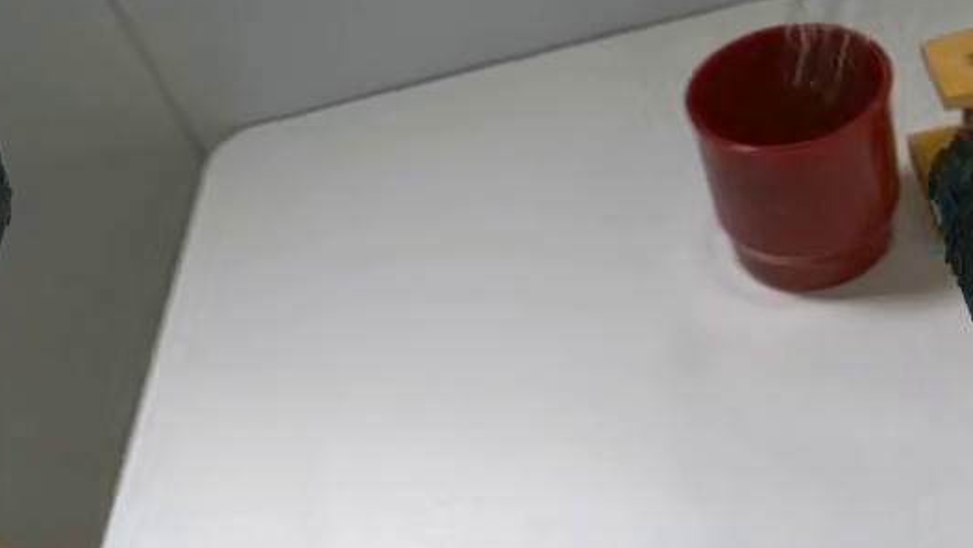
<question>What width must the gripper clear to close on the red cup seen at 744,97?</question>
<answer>I'd estimate 0.073 m.</answer>
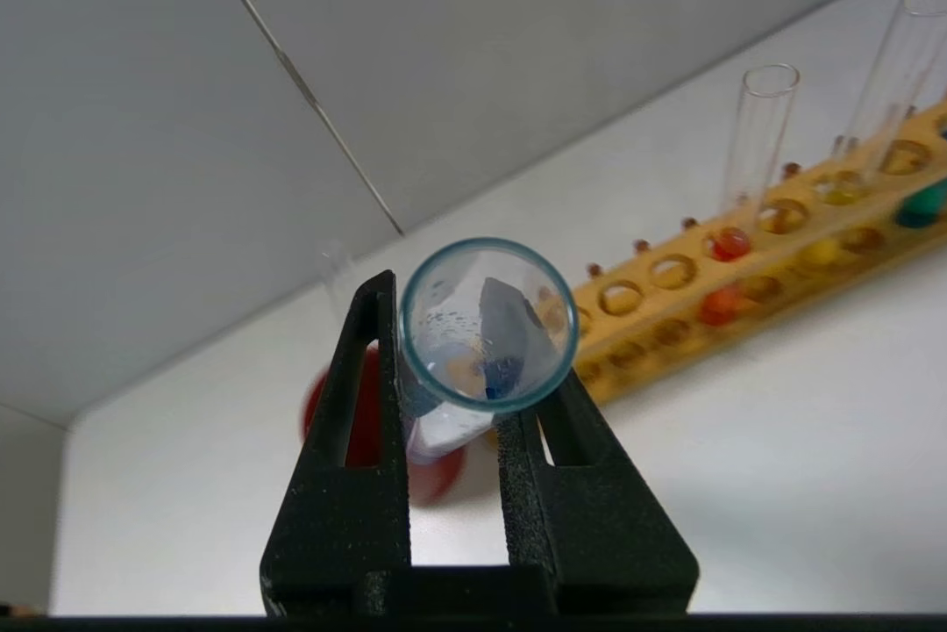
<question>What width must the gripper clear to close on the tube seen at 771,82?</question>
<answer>I'd estimate 0.020 m.</answer>
